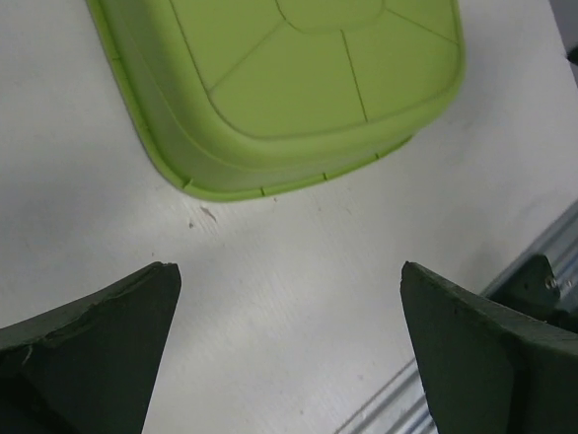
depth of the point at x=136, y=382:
11.2 cm
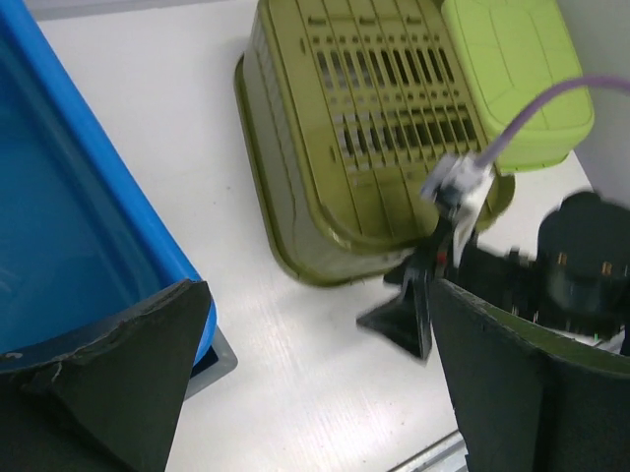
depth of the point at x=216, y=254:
48.8 cm
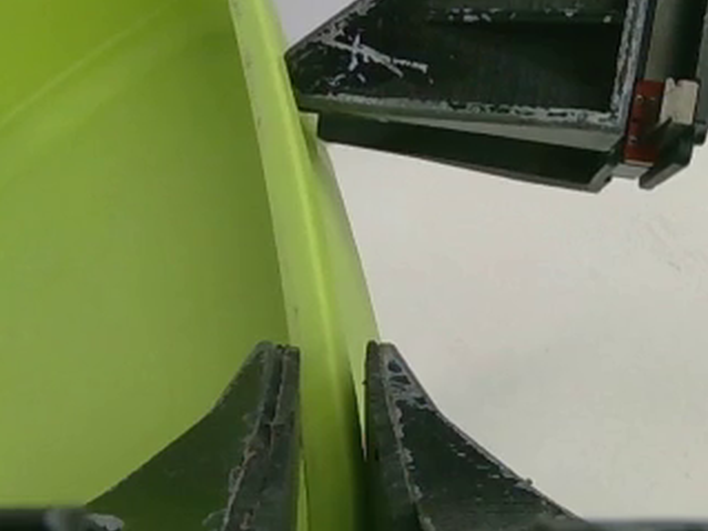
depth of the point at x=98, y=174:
32.0 cm
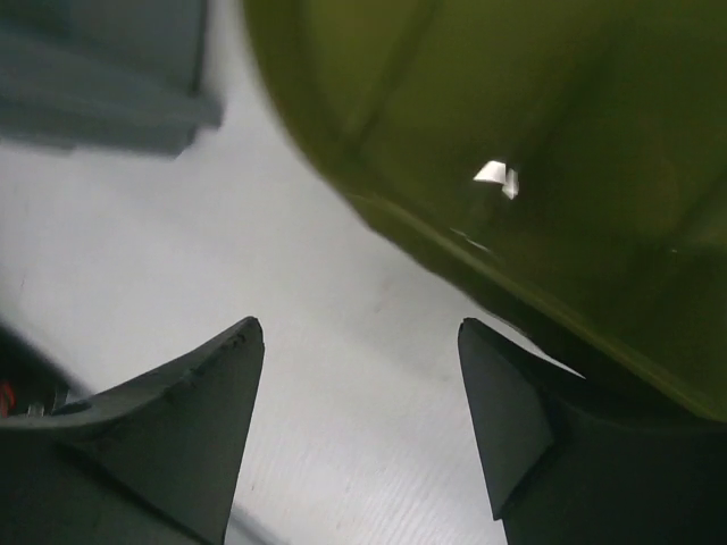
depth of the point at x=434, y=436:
25.5 cm
